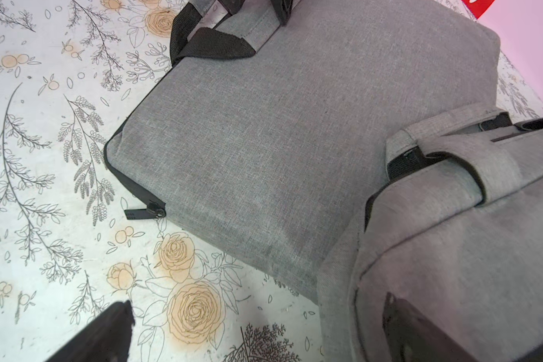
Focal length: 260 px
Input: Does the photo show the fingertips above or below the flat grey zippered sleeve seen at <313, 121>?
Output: below
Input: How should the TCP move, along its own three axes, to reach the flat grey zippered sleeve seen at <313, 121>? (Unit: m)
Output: 0.046 m right, 0.022 m up, 0.155 m forward
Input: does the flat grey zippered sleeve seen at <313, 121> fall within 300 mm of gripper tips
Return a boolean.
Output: true
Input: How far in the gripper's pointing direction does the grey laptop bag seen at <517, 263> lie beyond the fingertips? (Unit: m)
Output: 0.038 m
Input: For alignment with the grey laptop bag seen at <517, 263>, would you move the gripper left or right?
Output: right
